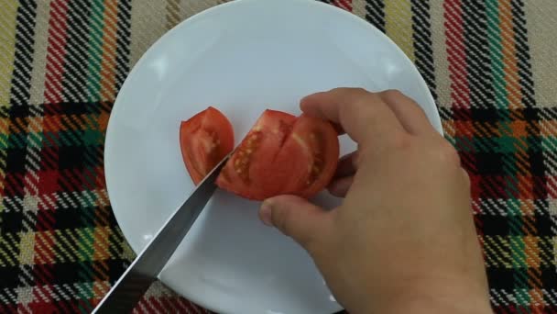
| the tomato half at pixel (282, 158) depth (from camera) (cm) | 42.2 |
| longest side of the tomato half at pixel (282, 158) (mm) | 66 |
